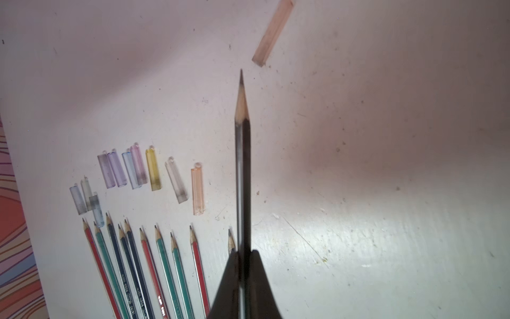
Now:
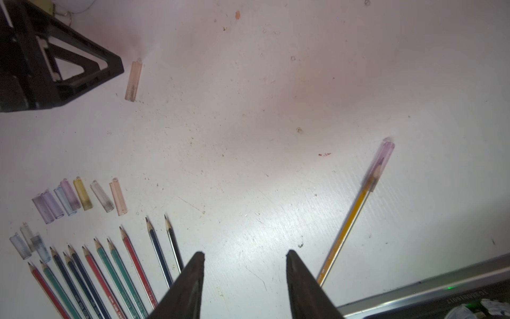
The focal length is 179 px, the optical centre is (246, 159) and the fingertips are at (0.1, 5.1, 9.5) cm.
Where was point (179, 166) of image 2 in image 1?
[304, 178]
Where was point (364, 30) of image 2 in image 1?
out of view
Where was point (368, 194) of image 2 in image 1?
out of view
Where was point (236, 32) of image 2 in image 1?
out of view
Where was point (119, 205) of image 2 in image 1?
[196, 200]
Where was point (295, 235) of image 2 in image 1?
out of view
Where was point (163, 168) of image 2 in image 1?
[274, 173]
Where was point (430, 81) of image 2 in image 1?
out of view
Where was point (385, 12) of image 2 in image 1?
out of view
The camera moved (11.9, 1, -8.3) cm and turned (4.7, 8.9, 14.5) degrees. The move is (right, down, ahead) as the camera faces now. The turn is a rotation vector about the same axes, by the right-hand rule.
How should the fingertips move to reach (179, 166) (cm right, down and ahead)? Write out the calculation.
Match in image 1: (304, 178)
Lens distortion: small
Without the rotation = (304, 178) rotated by (-4.7, -8.9, -14.5) degrees = (280, 181)
Disparity in x = 280 - 179 = 101 px
Pixels from centre = 280 - 246 = 34 px
Depth = (focal length × move right - pixels from centre × move ahead) / disparity = (179 × 11.9 - 34 × (-8.3)) / 101 = (2130.1 - (-282.2)) / 101 = 2412.3 / 101 = 23.9 cm
Right of the camera = (x - centre x) × depth / focal length = (179 - 246) × 23.9 / 179 = -8.9 cm
Down from the camera = (y - centre y) × depth / focal length = (166 - 159) × 23.9 / 179 = 0.9 cm
From the fingertips = (right, down, depth) - fingertips = (-8.9, 0.9, 23.9) - (0.1, 5.1, 9.5) = (-9.0, -4.2, 14.4) cm
Would the fingertips close on that exact spot? no
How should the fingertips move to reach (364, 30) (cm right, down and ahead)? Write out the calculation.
Match in image 1: out of view, so can't triangulate
Estimated depth ≈ 17.9 cm
Right of the camera ≈ 11.8 cm
Down from the camera ≈ -12.1 cm
From the fingertips = (right, down, depth) - fingertips = (11.8, -12.1, 17.9) - (0.1, 5.1, 9.5) = (11.7, -17.2, 8.4) cm
Would the fingertips close on that exact spot? no
